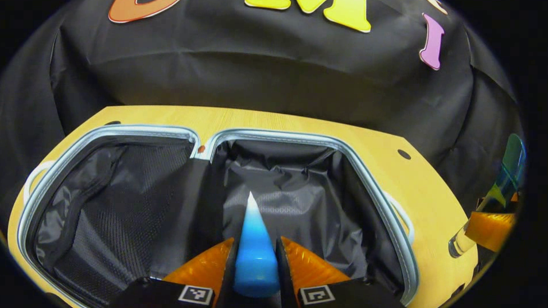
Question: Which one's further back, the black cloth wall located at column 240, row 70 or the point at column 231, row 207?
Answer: The black cloth wall located at column 240, row 70

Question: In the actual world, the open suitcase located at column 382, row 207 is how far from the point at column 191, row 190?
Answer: 20.5 cm

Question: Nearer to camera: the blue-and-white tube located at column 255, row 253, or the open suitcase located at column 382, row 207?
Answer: The blue-and-white tube

